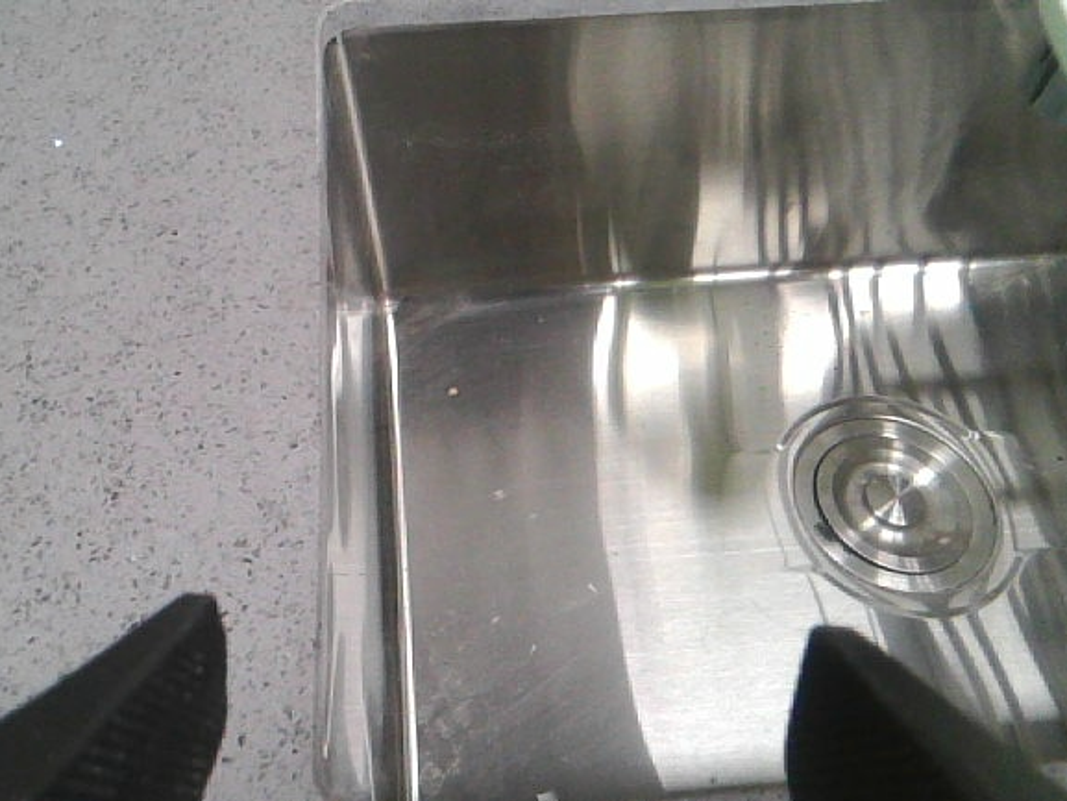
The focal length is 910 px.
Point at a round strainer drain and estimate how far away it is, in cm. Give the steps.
Pixel: (884, 481)
Opposite edges: (790, 521), (992, 494)
Size in pixels = sqrt((992 - 790)^2 + (521 - 494)^2) = 204 px
True size: about 11.7 cm
Distance from the camera = focal length * true size / size in pixels = 910 * 11.7 / 204 = 52.2 cm
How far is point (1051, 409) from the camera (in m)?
0.540
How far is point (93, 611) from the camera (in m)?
0.263
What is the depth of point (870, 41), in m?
0.448
